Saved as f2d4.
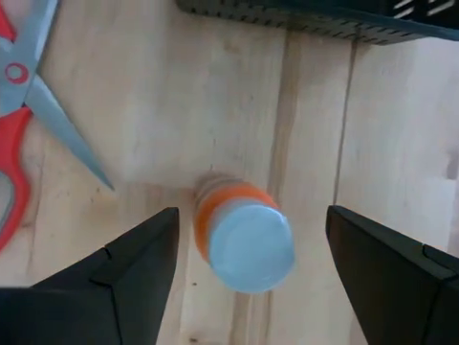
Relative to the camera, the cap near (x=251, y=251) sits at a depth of 9.1 cm.
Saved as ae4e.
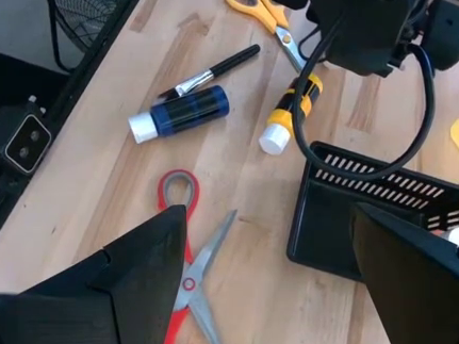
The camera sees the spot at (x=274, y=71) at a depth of 40.7 cm.
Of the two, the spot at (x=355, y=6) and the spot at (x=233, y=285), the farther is the spot at (x=233, y=285).
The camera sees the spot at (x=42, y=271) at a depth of 29.8 cm.
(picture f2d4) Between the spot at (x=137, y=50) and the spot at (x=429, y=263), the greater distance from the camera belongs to the spot at (x=137, y=50).
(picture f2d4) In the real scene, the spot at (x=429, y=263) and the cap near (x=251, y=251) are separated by 4.4 cm, point to point.
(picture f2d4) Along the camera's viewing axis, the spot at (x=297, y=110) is 19.2 cm out.
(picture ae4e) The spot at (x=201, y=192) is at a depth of 33.9 cm.
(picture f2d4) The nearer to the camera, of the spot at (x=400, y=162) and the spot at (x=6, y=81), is the spot at (x=6, y=81).
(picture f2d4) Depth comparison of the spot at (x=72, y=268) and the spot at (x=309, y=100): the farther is the spot at (x=309, y=100).
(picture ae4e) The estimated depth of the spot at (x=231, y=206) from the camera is 33.6 cm.
